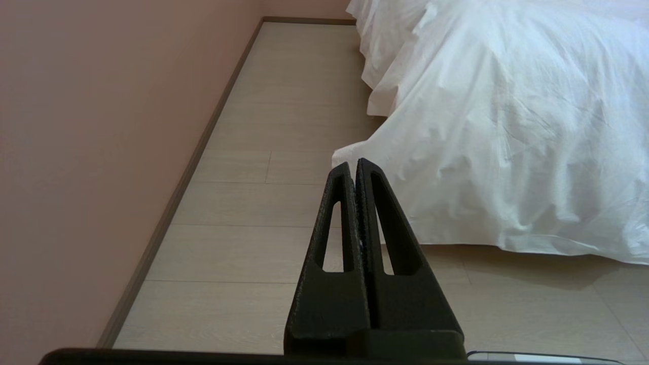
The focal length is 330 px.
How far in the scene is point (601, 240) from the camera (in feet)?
2.248

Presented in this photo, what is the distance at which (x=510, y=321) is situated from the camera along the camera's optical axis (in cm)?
81.7

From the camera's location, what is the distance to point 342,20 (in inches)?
108.63

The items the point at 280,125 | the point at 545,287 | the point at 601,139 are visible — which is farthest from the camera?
the point at 280,125

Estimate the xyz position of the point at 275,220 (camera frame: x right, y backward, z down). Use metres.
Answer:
(-0.159, -1.042, 0.107)

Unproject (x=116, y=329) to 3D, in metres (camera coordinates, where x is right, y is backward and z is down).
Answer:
(-0.468, -0.738, 0.319)

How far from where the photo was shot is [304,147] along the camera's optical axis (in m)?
1.368

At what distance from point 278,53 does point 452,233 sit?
183.1cm

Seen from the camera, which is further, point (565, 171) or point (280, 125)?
point (280, 125)

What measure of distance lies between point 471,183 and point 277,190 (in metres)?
0.667

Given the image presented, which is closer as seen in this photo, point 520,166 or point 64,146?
point 64,146

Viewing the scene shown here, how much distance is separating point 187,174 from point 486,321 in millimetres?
1005

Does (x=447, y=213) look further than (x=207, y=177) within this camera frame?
No

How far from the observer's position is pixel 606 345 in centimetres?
77.9

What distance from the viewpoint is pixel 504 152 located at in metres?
0.639

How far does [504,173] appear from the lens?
0.656 metres

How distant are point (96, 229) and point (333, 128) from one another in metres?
1.027

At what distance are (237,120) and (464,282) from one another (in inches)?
44.60

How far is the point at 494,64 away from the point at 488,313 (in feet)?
1.954

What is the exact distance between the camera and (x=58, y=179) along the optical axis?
56.9 cm

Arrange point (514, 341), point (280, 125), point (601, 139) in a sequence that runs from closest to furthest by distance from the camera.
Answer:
point (601, 139) → point (514, 341) → point (280, 125)

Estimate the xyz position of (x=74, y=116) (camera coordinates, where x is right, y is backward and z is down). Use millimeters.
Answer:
(-462, -608, -129)

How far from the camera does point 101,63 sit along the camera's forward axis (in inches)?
26.83
